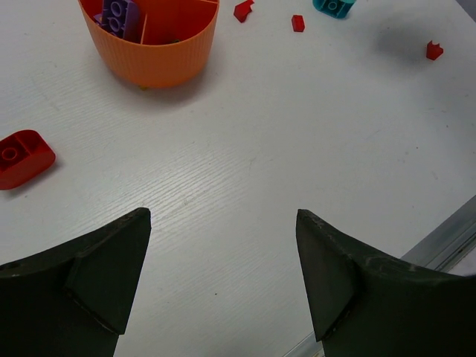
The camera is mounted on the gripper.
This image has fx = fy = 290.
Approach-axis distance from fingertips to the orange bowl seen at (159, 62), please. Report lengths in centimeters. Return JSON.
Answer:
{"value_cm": 21.5}
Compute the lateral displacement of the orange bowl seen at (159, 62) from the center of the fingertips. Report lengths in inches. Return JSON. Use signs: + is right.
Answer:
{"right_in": -2.9}
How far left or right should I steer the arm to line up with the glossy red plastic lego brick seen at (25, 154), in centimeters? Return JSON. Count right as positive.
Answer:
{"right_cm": -20.4}
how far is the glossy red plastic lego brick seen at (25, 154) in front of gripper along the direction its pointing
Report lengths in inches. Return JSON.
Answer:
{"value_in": 4.8}
